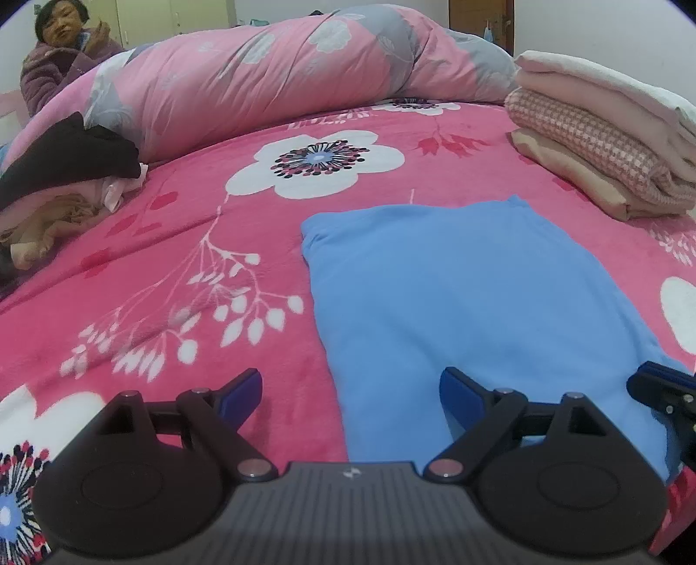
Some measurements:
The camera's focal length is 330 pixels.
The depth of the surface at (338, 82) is 55 cm.
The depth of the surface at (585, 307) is 18 cm.
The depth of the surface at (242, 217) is 32 cm.
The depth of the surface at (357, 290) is 20 cm.
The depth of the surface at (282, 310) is 21 cm.
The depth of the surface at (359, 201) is 33 cm.
